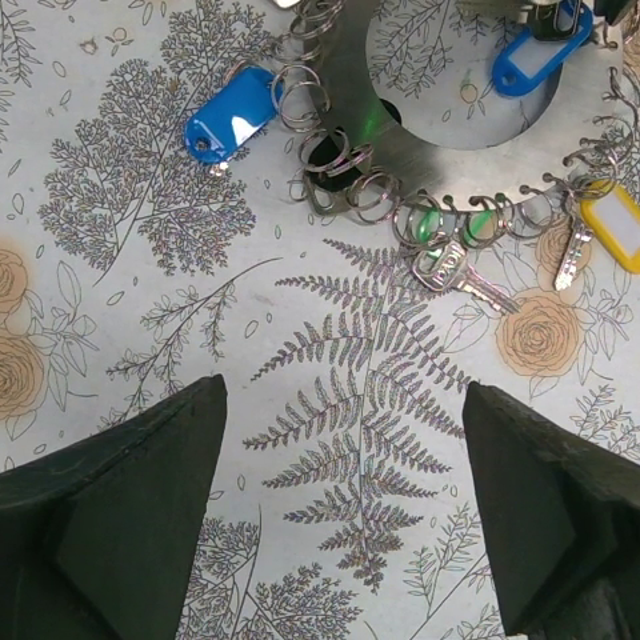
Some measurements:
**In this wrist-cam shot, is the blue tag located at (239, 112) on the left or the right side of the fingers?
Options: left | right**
left

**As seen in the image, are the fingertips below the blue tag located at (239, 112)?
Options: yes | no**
yes

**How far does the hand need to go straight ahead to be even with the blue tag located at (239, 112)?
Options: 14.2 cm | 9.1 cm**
14.2 cm

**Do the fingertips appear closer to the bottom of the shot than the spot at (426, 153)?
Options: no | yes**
yes

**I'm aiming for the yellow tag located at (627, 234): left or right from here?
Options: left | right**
right

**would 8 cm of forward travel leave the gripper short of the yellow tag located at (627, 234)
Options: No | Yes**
Yes

